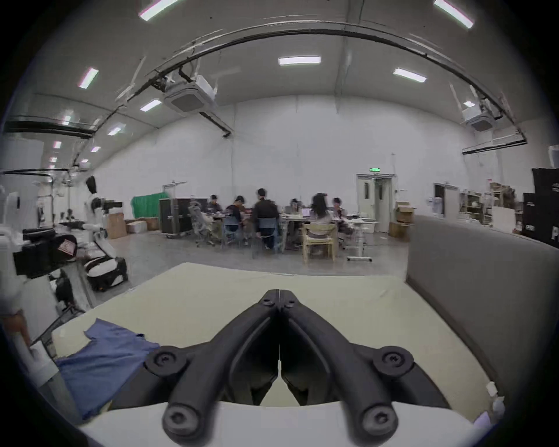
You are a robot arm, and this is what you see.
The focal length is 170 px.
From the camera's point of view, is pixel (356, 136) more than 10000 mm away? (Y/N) N.
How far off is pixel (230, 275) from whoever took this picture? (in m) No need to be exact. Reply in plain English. The camera sees pixel (230, 275) at a depth of 1.28 m.
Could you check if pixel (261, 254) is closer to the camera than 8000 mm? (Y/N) Y.
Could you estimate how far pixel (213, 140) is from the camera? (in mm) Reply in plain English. Pixel (213, 140) lies at roughly 6173 mm from the camera.
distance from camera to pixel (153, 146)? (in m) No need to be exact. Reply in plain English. Seen from the camera, pixel (153, 146) lies at a depth of 6.75 m.
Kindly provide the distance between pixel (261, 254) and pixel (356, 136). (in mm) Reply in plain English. The 3D distance between pixel (261, 254) and pixel (356, 136) comes to 5401 mm.
